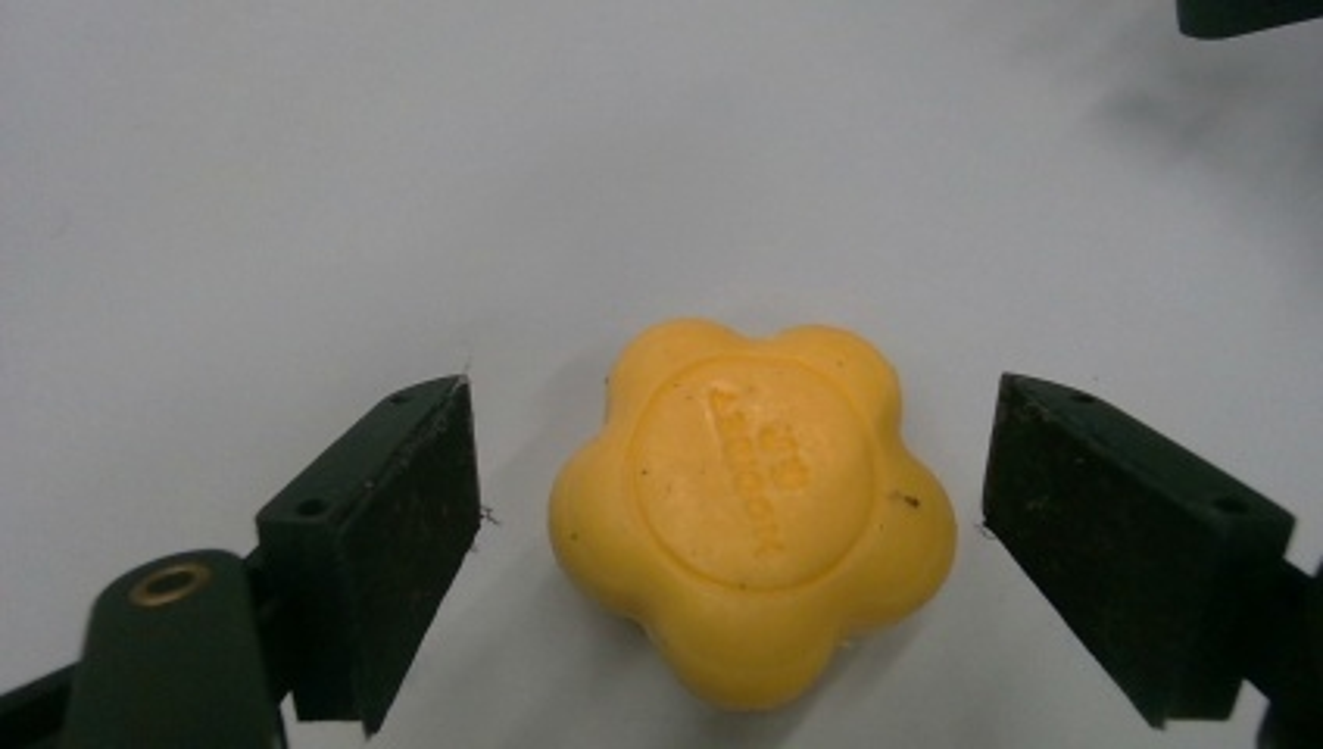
Query: Verify: width of the yellow flower-shaped soap bar > 10 cm? Write 1 for yes and 0 for no.
Result: 0
Query: What's the distance to the yellow flower-shaped soap bar from the camera position in cm?
Result: Looks like 10.1 cm.
